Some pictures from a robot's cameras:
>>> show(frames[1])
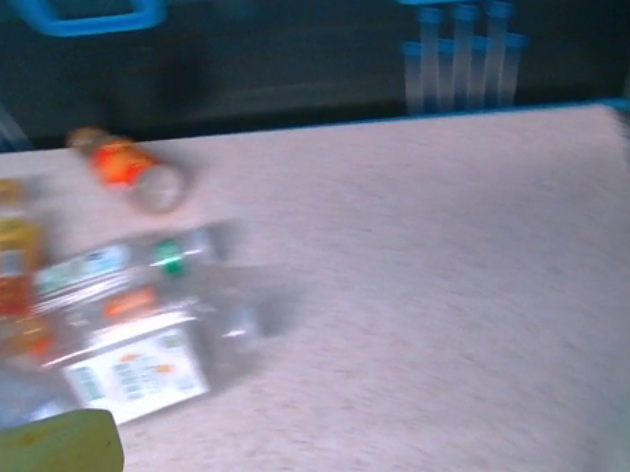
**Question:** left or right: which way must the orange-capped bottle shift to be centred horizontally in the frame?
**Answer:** right

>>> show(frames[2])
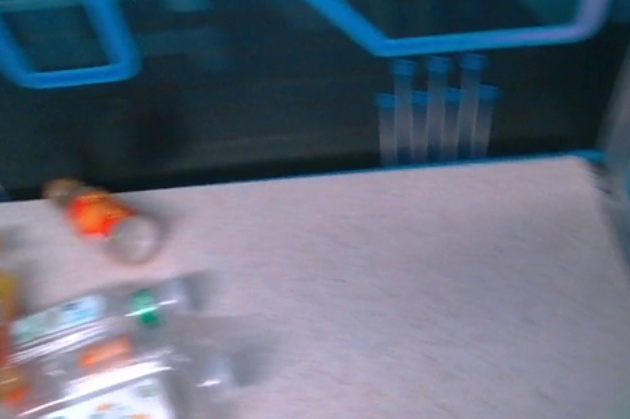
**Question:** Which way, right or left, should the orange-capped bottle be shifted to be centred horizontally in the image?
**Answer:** right

